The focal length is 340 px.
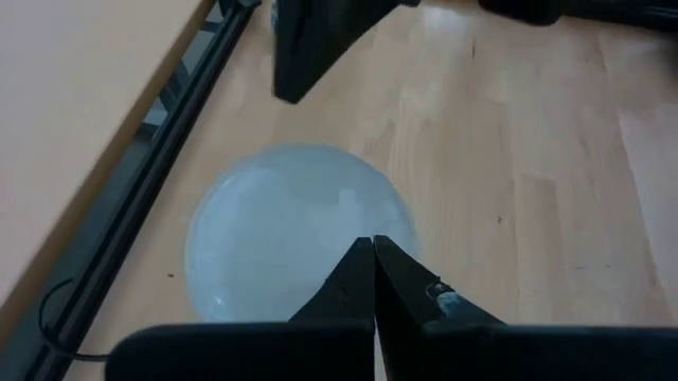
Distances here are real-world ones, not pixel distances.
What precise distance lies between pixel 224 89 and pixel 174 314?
0.848 ft

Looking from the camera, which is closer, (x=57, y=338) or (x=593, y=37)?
(x=57, y=338)

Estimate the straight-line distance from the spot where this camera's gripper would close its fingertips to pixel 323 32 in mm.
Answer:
107

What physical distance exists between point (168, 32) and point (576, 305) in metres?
0.56

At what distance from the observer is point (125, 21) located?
1.525 ft

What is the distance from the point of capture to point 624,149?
0.38 m

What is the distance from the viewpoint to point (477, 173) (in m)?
0.36

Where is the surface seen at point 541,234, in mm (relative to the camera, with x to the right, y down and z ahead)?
(192, 40, 327)

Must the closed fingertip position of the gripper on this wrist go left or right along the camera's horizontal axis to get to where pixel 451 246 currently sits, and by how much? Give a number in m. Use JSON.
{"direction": "right", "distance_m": 0.093}

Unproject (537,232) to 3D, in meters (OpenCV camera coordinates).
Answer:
(0.188, 0.038, 0.327)

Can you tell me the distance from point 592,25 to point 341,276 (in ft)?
1.97

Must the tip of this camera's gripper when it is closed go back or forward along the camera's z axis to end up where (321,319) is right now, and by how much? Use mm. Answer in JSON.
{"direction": "back", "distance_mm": 50}

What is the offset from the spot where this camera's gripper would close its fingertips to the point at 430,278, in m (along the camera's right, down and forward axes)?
(0.010, 0.000, -0.033)

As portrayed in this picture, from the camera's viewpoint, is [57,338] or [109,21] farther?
[109,21]

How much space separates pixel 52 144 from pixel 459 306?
0.46m

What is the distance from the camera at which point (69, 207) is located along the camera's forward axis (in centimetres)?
32.8

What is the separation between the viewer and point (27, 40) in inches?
17.44

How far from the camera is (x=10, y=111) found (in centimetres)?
38.5

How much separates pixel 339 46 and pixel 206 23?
1.289 feet

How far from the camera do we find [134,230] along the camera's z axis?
31.6 cm

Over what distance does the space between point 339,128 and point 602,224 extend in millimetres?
283

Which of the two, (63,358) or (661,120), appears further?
(661,120)

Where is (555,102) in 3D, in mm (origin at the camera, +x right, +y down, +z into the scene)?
(259, -110, 411)

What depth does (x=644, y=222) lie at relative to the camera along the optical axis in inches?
13.18

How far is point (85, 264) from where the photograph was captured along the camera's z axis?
29.2 centimetres
